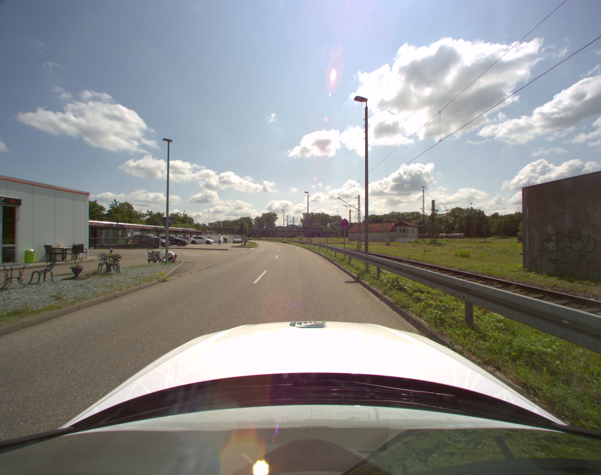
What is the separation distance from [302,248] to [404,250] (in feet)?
44.1

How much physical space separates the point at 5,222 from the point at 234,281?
13.2 m

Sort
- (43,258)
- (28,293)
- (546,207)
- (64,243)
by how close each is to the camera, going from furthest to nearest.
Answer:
(64,243)
(43,258)
(546,207)
(28,293)

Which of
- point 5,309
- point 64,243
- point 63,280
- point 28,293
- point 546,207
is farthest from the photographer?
point 64,243

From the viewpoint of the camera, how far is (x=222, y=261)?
1555 centimetres

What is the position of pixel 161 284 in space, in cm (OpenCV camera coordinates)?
(-509, 170, 798)

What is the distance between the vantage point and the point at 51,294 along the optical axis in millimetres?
6106

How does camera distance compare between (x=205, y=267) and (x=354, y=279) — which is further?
(x=205, y=267)

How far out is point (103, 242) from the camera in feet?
86.6

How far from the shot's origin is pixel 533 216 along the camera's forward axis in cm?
1052

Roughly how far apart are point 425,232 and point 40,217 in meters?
54.1

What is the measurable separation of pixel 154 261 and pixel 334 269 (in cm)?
1123

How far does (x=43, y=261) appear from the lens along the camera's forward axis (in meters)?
12.9

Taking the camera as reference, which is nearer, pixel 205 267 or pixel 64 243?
pixel 205 267

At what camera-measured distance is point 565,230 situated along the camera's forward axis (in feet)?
30.6

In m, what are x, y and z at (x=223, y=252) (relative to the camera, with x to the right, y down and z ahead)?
(-8.90, 1.78, 24.59)

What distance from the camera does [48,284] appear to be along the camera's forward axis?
7.06 metres

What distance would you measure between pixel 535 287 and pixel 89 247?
23.4 meters

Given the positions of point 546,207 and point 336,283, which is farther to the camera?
point 546,207

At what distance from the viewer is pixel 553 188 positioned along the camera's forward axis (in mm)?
9741

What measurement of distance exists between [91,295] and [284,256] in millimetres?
13397

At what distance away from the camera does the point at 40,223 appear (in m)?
12.7

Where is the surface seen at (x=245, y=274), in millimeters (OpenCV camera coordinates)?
(-2538, 1643, 9671)
